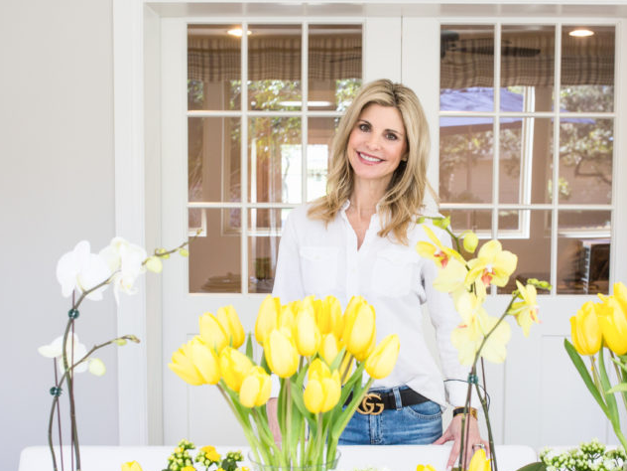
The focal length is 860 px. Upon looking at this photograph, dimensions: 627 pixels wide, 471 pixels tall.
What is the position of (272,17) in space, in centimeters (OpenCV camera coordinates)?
(-16, -84, 339)

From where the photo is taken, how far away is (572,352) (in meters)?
1.14

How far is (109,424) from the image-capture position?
128 inches

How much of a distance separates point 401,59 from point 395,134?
1314 mm

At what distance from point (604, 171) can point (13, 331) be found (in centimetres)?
236

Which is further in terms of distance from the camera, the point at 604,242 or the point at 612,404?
the point at 604,242

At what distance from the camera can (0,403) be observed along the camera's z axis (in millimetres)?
3287

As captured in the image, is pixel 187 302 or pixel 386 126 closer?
pixel 386 126

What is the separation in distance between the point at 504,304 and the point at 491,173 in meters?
0.53

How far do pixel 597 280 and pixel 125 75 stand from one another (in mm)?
1987

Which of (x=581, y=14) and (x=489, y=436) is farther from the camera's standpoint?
(x=581, y=14)

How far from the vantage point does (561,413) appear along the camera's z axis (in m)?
3.36

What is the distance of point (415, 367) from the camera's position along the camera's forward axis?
208 centimetres

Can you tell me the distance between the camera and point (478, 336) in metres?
1.00

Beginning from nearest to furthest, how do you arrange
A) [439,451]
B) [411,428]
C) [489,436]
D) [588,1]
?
[489,436] → [439,451] → [411,428] → [588,1]

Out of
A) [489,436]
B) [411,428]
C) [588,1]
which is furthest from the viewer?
[588,1]

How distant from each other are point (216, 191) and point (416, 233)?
1541 millimetres

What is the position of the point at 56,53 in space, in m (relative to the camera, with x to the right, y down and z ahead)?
(-0.93, -0.66, 3.24)

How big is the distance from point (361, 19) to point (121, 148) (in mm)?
1026

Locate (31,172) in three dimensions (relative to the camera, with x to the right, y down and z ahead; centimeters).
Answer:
(-102, -23, 326)

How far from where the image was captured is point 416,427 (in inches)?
81.7

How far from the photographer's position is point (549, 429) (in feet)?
11.0

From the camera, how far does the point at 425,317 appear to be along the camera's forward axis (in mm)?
3314
